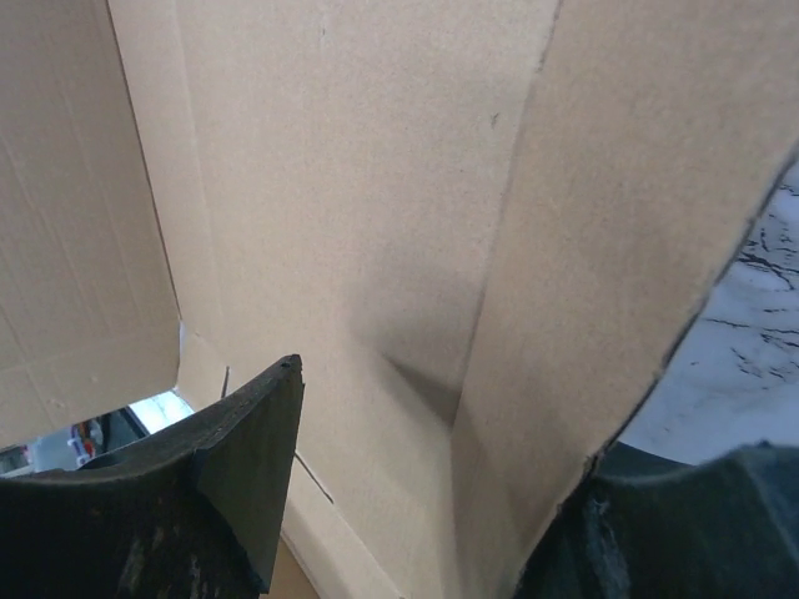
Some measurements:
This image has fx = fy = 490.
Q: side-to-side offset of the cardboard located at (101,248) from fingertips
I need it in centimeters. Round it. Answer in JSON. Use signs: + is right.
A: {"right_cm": -18}
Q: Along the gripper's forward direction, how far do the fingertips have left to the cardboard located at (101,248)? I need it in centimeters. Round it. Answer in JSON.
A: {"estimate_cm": 14}
